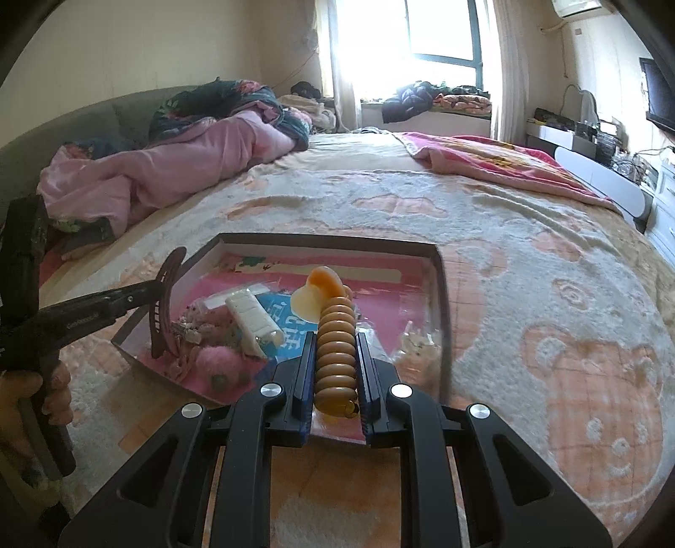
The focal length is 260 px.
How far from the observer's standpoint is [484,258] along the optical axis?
0.31 meters

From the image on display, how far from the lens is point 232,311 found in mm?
218

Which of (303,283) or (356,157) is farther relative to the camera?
(356,157)

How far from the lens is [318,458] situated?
0.466 feet

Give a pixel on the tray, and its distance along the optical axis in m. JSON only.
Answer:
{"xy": [329, 243], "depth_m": 0.317}

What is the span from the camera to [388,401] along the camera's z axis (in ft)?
0.24

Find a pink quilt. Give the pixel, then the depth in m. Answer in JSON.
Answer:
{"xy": [169, 169], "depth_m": 0.593}

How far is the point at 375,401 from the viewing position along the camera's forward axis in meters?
0.07

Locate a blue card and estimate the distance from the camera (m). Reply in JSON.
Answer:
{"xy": [291, 325], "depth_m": 0.243}

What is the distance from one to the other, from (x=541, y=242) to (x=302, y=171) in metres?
0.65

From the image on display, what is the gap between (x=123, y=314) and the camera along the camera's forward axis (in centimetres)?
14.6

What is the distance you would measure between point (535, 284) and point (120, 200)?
0.92m

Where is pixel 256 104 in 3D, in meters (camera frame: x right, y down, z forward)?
(-0.338, -0.744, 0.903)

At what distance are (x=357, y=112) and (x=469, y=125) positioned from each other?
116.2 centimetres

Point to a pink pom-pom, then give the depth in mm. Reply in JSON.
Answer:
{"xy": [217, 363], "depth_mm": 175}

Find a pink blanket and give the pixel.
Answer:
(485, 160)

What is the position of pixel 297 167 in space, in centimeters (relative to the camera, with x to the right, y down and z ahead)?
(-12.1, -35.7, 78.7)

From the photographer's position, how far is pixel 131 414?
156 millimetres

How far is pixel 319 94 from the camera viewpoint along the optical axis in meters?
2.16

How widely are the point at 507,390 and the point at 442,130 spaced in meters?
2.73

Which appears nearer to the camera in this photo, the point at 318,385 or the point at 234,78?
the point at 318,385

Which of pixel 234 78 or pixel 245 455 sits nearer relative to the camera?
pixel 245 455
